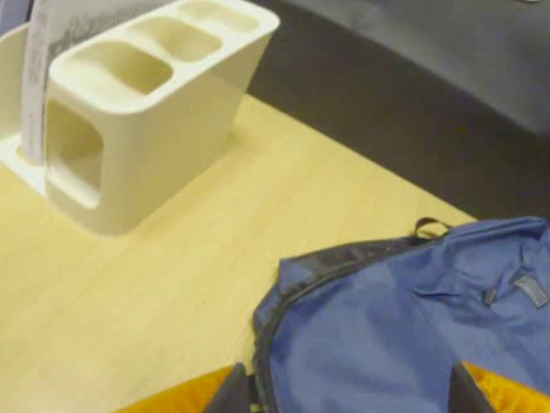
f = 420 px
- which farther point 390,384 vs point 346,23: Point 346,23.
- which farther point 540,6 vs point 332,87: Point 332,87.
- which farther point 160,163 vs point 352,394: Point 160,163.
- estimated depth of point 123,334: 30.7 cm.
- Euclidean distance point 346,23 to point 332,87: 11.2 cm.
